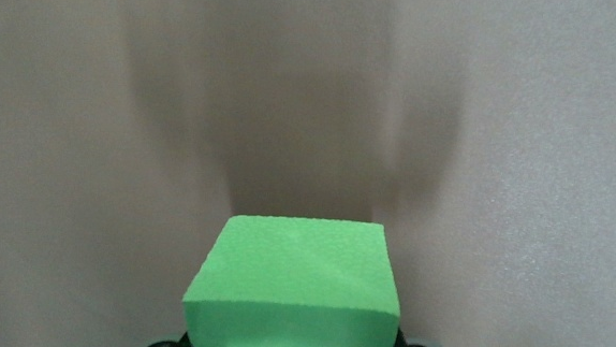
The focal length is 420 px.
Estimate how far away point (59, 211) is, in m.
0.232
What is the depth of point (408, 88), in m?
0.168
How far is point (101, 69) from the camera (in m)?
0.200
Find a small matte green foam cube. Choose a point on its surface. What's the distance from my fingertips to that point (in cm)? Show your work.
Where the fingertips would meet: pixel (301, 328), depth ≈ 16.4 cm
Small matte green foam cube: pixel (292, 298), depth ≈ 11.3 cm
Ahead = object depth − fingertip depth = 11.3 − 16.4 = -5.1 cm
Right of the fingertips ≈ 0.1 cm
Down from the fingertips ≈ -2.8 cm
Distance = √(ahead² + right² + down²) = √((-5.1)² + 0.1² + (-2.8)²) = 5.8 cm
